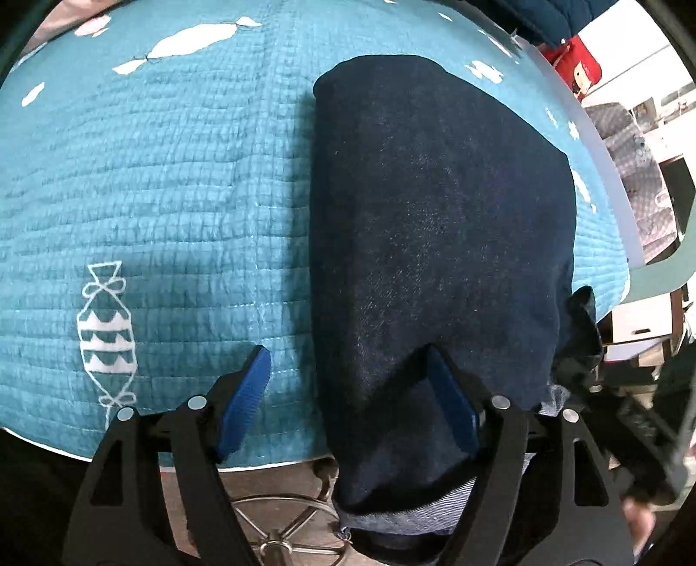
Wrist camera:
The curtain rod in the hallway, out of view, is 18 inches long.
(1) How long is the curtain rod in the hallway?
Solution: The curtain rod in the hallway is 18 inches long.
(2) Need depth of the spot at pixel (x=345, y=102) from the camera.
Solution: 0.126 meters or so.
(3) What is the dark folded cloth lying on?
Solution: The dark folded cloth is lying on the blue quilted fabric, with its lower end hanging over the edge.
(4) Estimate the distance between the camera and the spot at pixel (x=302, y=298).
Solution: That's 0.142 meters.
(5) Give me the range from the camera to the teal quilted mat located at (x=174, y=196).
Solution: Looks like 0.126 meters.
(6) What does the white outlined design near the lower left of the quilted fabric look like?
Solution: It looks like a fish or a wrapped candy, with a bow near one end and jagged white bands across its middle.
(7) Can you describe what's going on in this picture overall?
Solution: A wide-angle camera looks down past a black two-fingered gripper with blue pads at a blue quilted surface with white designs. A dark navy piece of fabric, possibly denim, lies folded over the edge near the gripper. Part of a room with furniture shows on the right, and a metal base with spokes is visible below.
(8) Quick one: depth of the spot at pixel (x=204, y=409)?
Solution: 0.067 meters, roughly.
